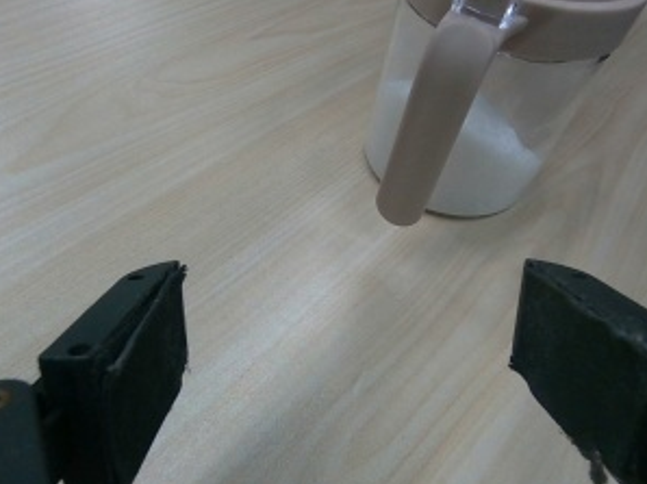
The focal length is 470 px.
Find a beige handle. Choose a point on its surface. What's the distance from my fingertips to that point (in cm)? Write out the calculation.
Where the fingertips would meet: at (355, 285), depth ≈ 11.4 cm
Beige handle: at (465, 40), depth ≈ 12.6 cm
Ahead = object depth − fingertip depth = 12.6 − 11.4 = 1.2 cm
Right of the fingertips ≈ 3.1 cm
Down from the fingertips ≈ -6.5 cm
Total distance = √(ahead² + right² + down²) = √(1.2² + 3.1² + (-6.5)²) = 7.3 cm
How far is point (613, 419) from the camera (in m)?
0.071
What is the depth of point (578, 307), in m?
0.079
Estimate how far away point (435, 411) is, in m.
0.152
